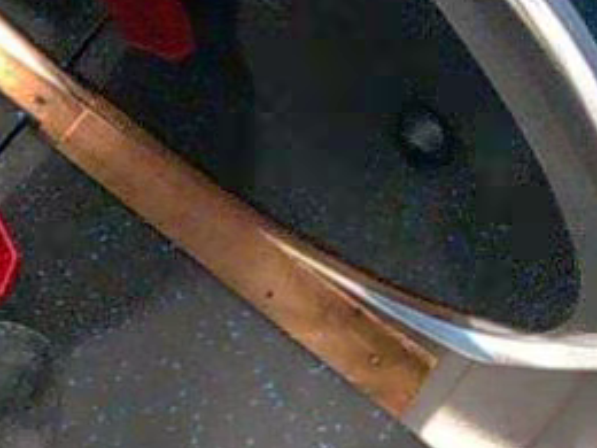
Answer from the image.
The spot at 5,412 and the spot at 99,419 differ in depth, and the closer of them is the spot at 5,412.
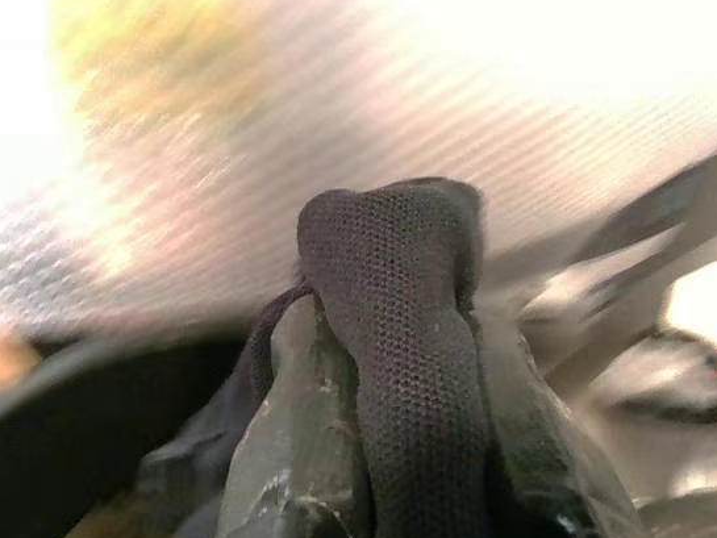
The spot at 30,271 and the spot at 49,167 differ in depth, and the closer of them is the spot at 49,167.
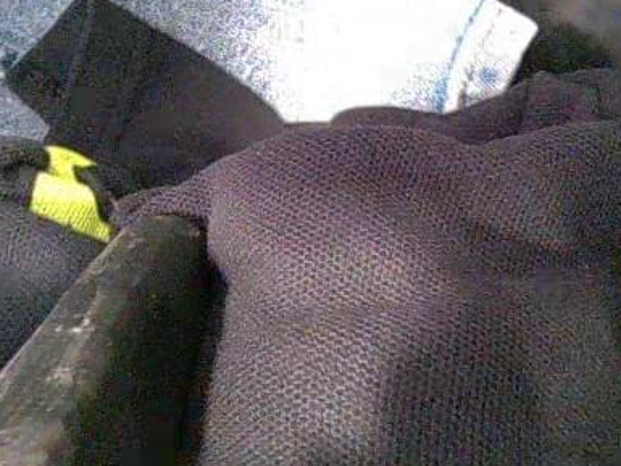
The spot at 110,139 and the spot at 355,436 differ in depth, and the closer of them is the spot at 355,436.
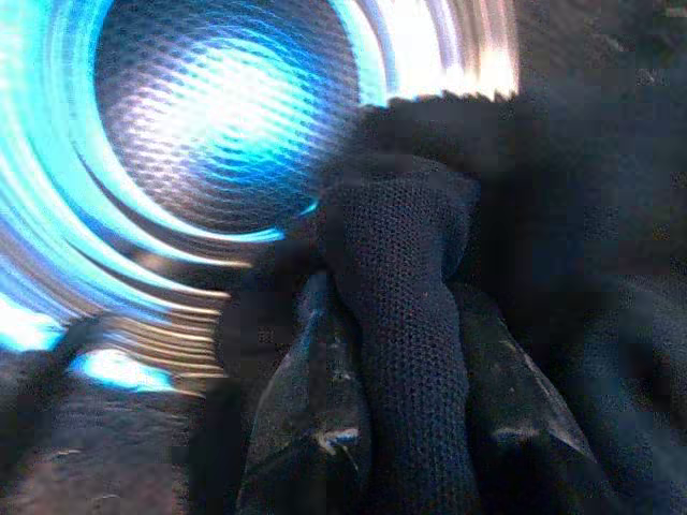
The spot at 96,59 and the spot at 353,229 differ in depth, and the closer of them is the spot at 353,229.
